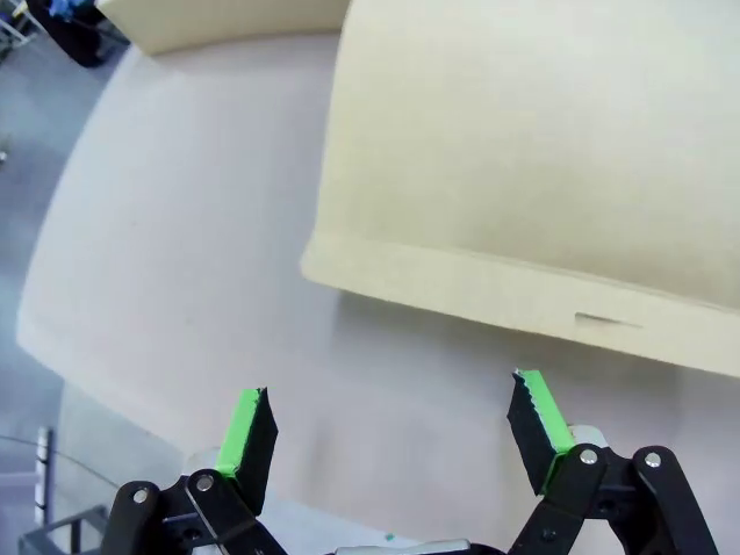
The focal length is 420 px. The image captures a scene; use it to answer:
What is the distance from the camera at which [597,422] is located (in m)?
0.172

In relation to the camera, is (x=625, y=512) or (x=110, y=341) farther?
(x=110, y=341)

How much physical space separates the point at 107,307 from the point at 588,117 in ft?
1.011

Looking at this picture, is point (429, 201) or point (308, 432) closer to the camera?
point (429, 201)

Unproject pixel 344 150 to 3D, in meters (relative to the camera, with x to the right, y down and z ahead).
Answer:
(-0.010, -0.050, 0.160)

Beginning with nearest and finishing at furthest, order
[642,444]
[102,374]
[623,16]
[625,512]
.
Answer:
[625,512] → [623,16] → [642,444] → [102,374]

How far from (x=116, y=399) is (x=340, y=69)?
0.810 ft

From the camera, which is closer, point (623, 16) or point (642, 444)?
point (623, 16)

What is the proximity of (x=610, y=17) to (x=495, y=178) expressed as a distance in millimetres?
96

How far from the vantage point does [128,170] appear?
292 mm

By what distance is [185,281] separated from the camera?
0.249 metres

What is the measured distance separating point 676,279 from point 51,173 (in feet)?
7.137

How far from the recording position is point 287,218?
0.241 metres

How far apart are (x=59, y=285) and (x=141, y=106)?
0.169 m

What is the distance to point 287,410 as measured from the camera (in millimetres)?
211

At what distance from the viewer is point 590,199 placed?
0.420 feet

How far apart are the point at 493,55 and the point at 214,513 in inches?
6.90

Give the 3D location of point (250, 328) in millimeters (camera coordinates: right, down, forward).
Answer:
(-67, 28, 229)

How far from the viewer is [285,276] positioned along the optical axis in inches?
9.11

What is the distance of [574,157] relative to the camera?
0.430 ft

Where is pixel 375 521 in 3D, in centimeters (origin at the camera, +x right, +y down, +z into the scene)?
(0.3, 12.2, 18.6)

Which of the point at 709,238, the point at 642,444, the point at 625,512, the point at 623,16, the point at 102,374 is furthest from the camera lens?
the point at 102,374

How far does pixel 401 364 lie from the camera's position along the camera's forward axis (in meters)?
0.203
